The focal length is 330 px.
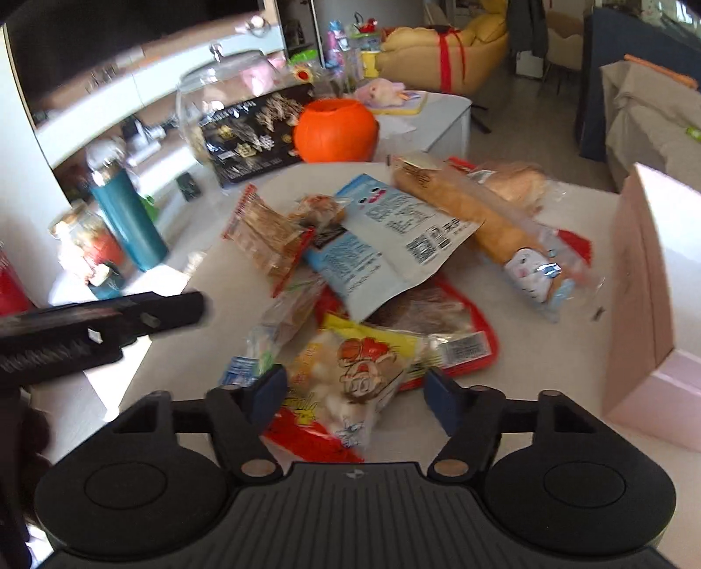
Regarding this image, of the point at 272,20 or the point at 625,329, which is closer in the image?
the point at 625,329

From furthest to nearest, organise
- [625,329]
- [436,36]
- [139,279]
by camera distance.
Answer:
[436,36] > [139,279] > [625,329]

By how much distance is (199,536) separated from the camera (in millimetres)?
35

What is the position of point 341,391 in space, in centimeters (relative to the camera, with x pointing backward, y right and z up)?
(-14.8, -0.7, -4.5)

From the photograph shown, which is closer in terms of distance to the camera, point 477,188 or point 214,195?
point 477,188

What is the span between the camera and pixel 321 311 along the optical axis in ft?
0.65

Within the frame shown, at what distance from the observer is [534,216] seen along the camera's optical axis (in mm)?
245

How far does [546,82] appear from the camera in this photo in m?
2.45

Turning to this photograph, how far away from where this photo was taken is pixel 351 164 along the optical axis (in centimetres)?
33.9

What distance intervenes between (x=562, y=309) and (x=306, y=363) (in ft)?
0.53

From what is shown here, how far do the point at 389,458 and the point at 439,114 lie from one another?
860 mm

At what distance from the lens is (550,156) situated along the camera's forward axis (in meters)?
1.35

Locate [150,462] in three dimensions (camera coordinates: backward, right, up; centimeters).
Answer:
(-4.9, -4.1, -3.3)

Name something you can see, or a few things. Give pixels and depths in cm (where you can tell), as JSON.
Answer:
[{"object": "white-and-blue pouch", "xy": [386, 245], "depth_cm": 18.6}, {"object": "pink box", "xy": [649, 289]}, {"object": "long bread roll wrapper", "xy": [486, 223], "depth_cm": 18.1}, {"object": "yellow-and-red candy bag", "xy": [351, 377], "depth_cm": 15.0}, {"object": "red-edged packet", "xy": [451, 324], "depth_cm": 17.0}, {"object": "cracker pack", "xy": [267, 232], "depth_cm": 22.4}]

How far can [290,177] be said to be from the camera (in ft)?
1.13

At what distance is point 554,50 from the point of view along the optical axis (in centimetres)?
174.1

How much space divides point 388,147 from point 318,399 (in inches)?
24.06

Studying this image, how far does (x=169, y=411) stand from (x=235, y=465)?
0.03 metres
